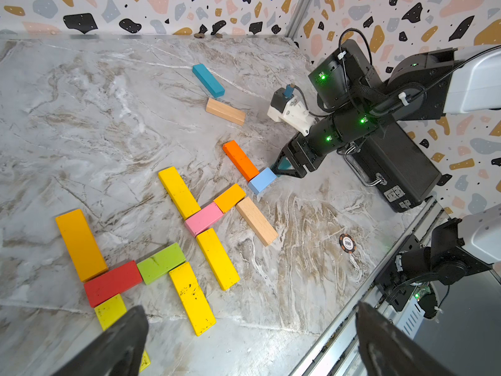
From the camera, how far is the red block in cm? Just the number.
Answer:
27.0
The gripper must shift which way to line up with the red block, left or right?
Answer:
left
